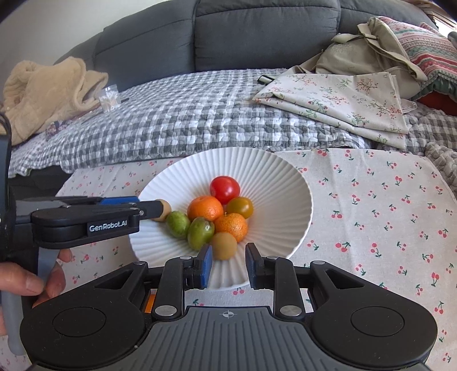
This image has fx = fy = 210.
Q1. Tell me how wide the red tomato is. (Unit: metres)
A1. About 0.034 m

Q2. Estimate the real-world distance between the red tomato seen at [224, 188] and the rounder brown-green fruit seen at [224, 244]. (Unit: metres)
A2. About 0.080 m

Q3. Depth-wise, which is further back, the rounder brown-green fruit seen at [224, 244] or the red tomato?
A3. The red tomato

